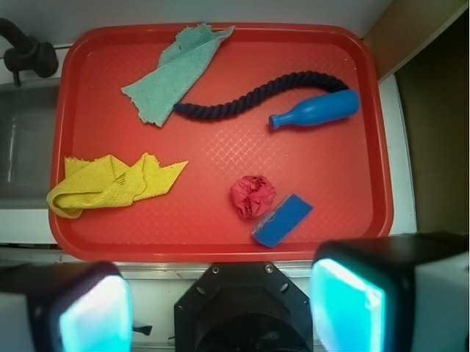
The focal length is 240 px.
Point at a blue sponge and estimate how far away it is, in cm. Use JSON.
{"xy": [283, 221], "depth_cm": 26.9}
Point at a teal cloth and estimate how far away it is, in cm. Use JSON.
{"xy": [172, 72], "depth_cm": 30.2}
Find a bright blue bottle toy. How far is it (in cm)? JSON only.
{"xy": [316, 112], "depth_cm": 28.3}
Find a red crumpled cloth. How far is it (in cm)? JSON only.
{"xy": [253, 195], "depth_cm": 25.7}
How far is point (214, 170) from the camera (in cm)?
29.7
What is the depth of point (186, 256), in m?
0.268
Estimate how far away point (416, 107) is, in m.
0.299
